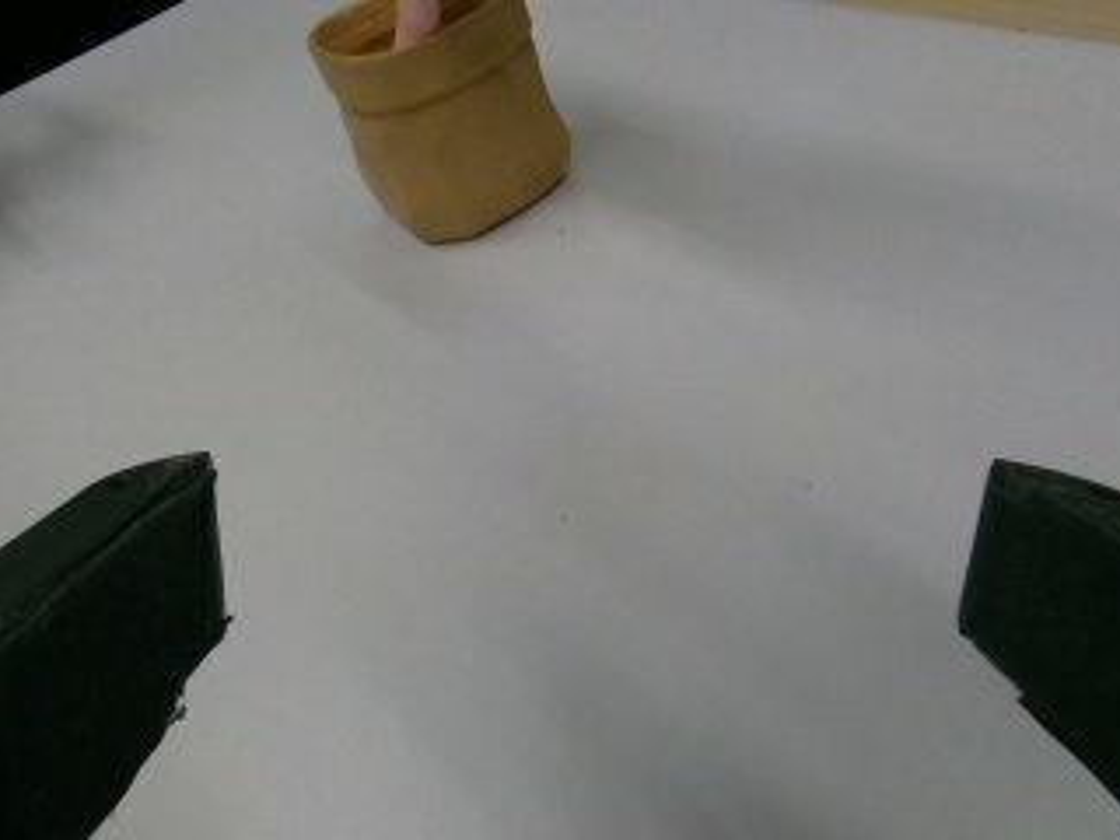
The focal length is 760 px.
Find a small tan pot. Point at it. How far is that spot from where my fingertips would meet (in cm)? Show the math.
Where the fingertips would meet: at (573, 464), depth ≈ 11.2 cm
Small tan pot: at (460, 138), depth ≈ 26.9 cm
Forward = object depth − fingertip depth = 26.9 − 11.2 = 15.7 cm
Right of the fingertips ≈ -2.8 cm
Down from the fingertips ≈ -10.6 cm
Straight-line distance = √(forward² + right² + down²) = √(15.7² + (-2.8)² + (-10.6)²) = 19.1 cm
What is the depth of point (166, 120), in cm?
44.2
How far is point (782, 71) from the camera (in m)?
0.326
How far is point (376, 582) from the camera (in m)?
0.211
